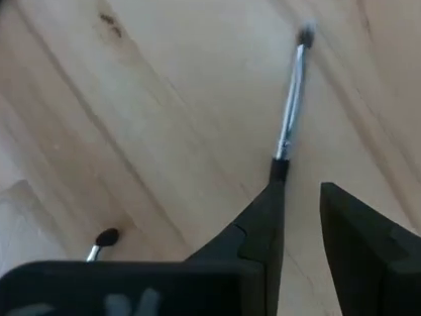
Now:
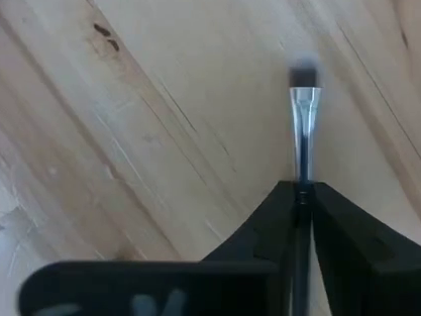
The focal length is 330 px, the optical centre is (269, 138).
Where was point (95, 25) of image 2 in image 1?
[101, 15]
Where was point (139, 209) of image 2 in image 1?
[136, 180]
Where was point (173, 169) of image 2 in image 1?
[167, 142]
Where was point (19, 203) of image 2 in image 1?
[23, 176]
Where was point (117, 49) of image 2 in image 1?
[120, 36]
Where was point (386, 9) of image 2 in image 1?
[351, 2]
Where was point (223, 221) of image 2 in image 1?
[213, 190]
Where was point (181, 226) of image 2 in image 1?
[174, 196]
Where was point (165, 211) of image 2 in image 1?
[159, 181]
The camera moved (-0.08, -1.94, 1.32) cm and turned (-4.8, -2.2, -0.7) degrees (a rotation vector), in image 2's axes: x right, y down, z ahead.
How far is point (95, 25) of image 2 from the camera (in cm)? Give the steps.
Match in image 1: (101, 15)
Lens distortion: small
Corrected for the turn = (101, 15) rotated by (4.8, 2.2, 0.7) degrees = (113, -17)
Disparity in y = -17 - 25 = -42 px
Pixels from centre = -17 - 138 = -155 px
Depth = (focal length × move down - pixels from centre × move ahead) / disparity = (330 × (-1.94) - (-155) × 1.32) / (-42) = (-640.2 - (-204.6)) / (-42) = -435.6 / (-42) = 10.4 cm
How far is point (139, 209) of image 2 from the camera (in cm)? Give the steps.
Match in image 1: (136, 180)
Lens distortion: small
Corrected for the turn = (136, 180) rotated by (4.8, 2.2, 0.7) degrees = (151, 150)
Disparity in y = 150 - 209 = -59 px
Pixels from centre = 150 - 138 = 12 px
Depth = (focal length × move down - pixels from centre × move ahead) / disparity = (330 × (-1.94) - 12 × 1.32) / (-59) = (-640.2 - 15.84) / (-59) = -656.04 / (-59) = 11.1 cm
